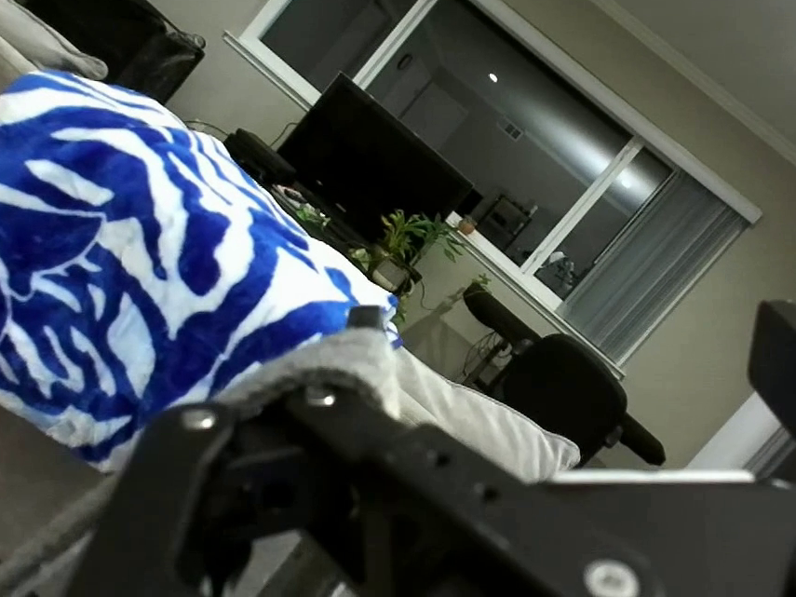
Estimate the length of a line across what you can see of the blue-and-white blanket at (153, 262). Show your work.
Actual size: about 45.2 cm
Edge pixels: (35, 425), (230, 158)
Apparent size = sqrt((230 - 35)^2 + (425 - 158)^2) = 331 px
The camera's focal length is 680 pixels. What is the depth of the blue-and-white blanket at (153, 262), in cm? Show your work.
Depth = focal length * actual size / apparent size = 680 * 45.2 / 331 = 92.9 cm
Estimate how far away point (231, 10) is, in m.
4.072
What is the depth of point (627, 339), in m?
3.915
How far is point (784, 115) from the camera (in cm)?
363.9
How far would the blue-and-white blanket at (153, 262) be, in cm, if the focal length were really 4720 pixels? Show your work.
Depth = focal length * actual size / apparent size = 4720 * 45.2 / 331 = 644.5 cm
